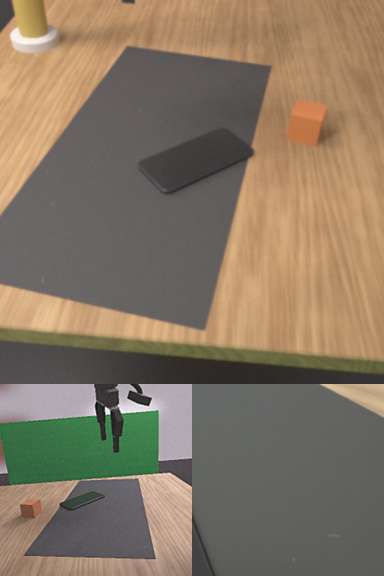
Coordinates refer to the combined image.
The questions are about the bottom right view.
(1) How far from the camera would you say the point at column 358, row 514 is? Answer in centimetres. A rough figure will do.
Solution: 32
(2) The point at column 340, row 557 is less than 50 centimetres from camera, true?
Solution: yep
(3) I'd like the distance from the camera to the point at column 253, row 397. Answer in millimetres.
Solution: 312
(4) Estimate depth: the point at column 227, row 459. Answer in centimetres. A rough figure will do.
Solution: 32
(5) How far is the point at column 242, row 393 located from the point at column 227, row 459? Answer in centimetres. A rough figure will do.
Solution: 6
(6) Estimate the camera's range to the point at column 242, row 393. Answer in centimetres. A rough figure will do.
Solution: 31
